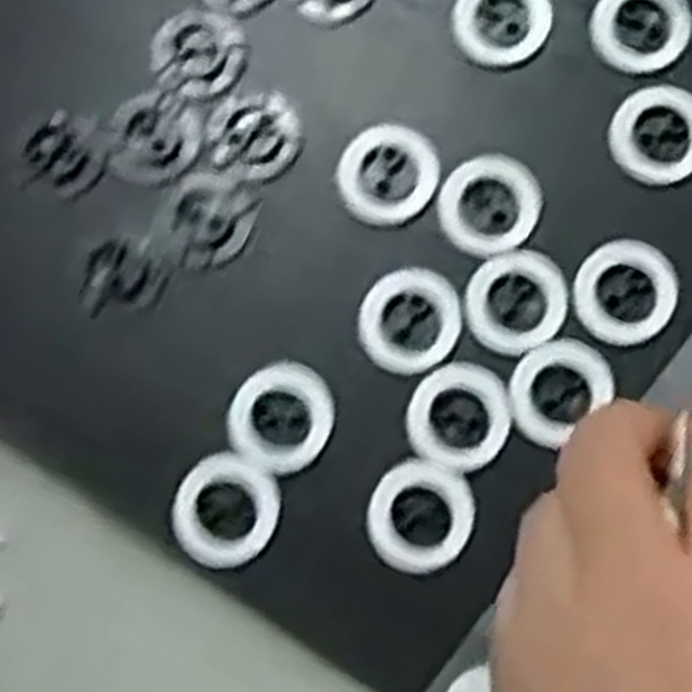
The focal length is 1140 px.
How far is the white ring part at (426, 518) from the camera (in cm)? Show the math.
Endpoints: (419, 460), (419, 576)
Real size ≈ 3.2 cm
Size in the image = 576 - 460 = 116 px
Distance from the camera = focal length × real size / size in the image = 1140 × 3.2 / 116 = 31.4 cm
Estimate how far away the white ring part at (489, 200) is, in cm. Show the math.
Endpoints: (435, 204), (543, 204)
Real size ≈ 3.1 cm
Size in the image = 543 - 435 = 108 px
Distance from the camera = focal length × real size / size in the image = 1140 × 3.1 / 108 = 32.7 cm
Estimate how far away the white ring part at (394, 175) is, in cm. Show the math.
Endpoints: (334, 175), (440, 175)
Real size ≈ 3.1 cm
Size in the image = 440 - 334 = 106 px
Distance from the camera = focal length × real size / size in the image = 1140 × 3.1 / 106 = 33.3 cm
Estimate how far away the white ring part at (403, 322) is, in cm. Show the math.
Endpoints: (411, 268), (410, 377)
Real size ≈ 3.1 cm
Size in the image = √((411 - 410)² + (377 - 268)²) = 109 px
Distance from the camera = focal length × real size / size in the image = 1140 × 3.1 / 109 = 32.4 cm
